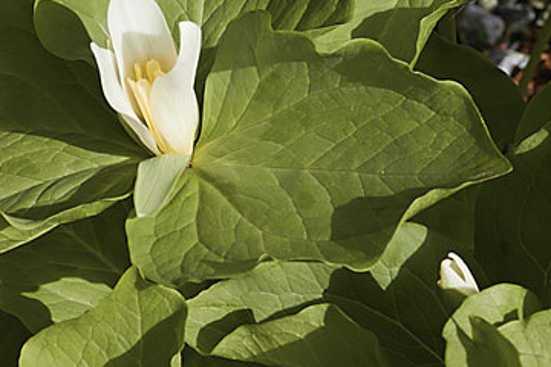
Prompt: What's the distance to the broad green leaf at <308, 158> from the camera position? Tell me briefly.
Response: 57.4 centimeters, roughly.

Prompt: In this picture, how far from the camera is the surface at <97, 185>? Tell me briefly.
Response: 58.6 centimeters.

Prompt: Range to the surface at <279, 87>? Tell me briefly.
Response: Roughly 58.2 centimeters.

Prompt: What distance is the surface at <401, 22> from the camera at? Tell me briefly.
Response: Depth: 62.5 centimeters.

